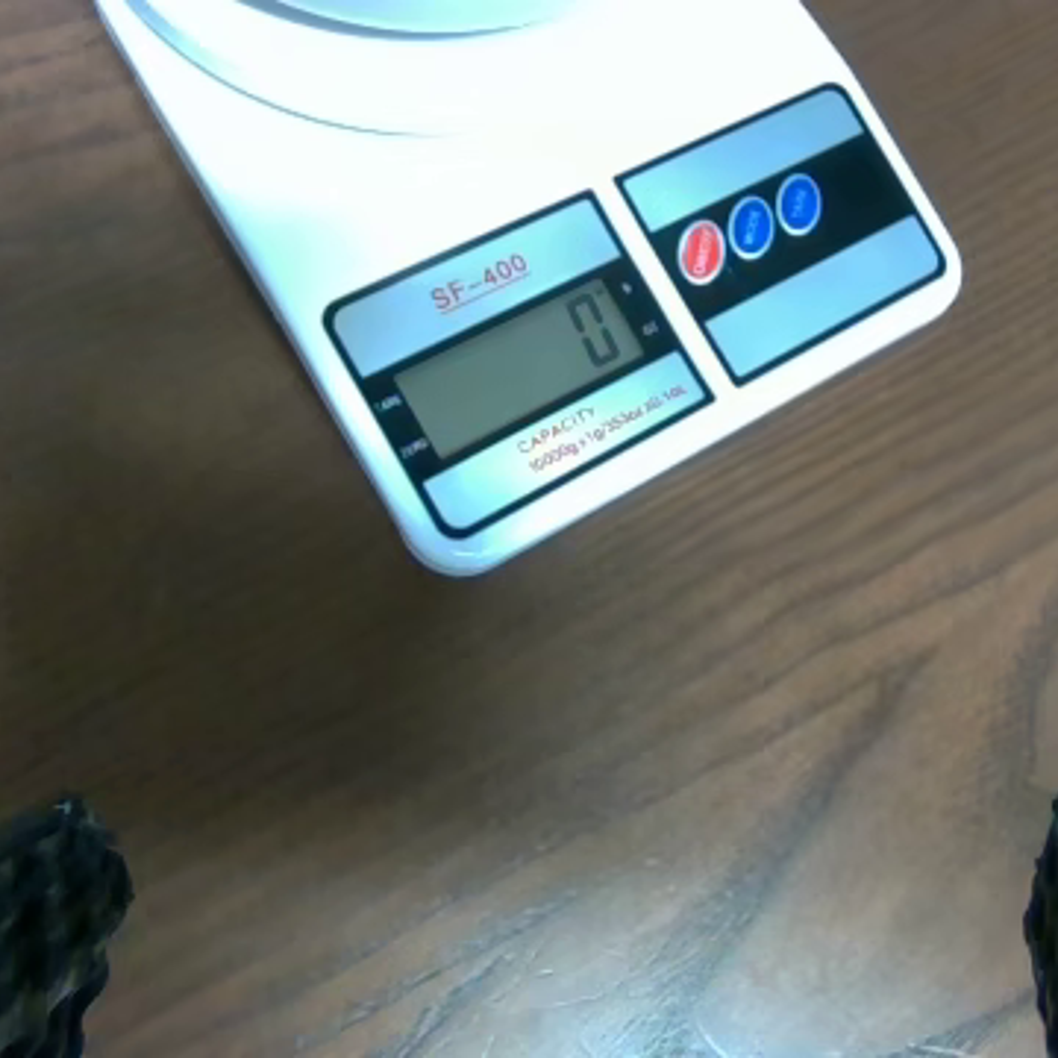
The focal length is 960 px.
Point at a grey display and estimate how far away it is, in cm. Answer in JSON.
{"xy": [521, 365], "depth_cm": 20.2}
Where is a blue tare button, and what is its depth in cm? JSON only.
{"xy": [800, 195], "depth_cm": 22.5}
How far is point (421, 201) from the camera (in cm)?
20.4
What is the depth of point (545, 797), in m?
0.196
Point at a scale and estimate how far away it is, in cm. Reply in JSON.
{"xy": [571, 207], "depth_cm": 21.1}
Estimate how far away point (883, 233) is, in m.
0.229
